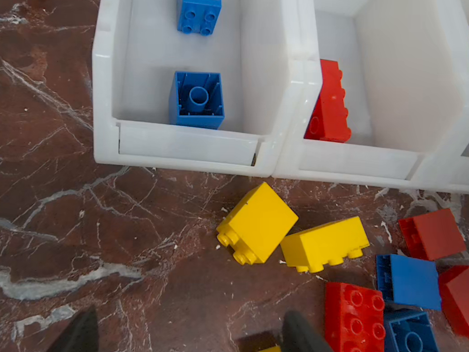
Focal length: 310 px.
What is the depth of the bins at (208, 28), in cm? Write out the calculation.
Real size ~ 12.0 cm
Edges: (98, 19), (299, 36)
Size in pixels = sqrt((299 - 98)**2 + (36 - 19)**2) = 202 px
Depth = focal length * real size / size in pixels = 310 * 12.0 / 202 = 18.4 cm
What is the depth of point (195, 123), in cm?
20.4
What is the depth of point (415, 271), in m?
0.227
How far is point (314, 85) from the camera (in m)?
0.181
